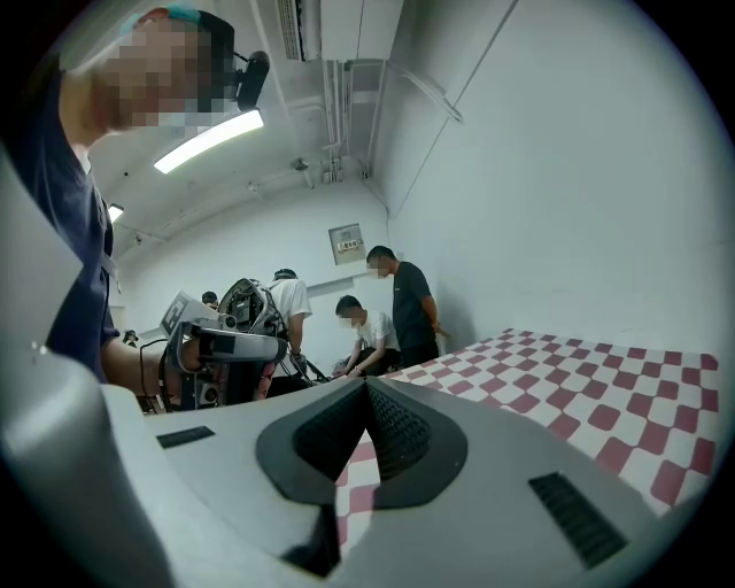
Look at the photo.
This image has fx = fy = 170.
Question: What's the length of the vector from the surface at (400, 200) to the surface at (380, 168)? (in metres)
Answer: 0.68 m

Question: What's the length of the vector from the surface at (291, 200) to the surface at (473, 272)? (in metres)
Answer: 2.62 m

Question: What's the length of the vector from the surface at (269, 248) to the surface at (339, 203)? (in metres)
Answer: 1.25 m

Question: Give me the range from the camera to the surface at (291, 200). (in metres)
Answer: 2.36 m

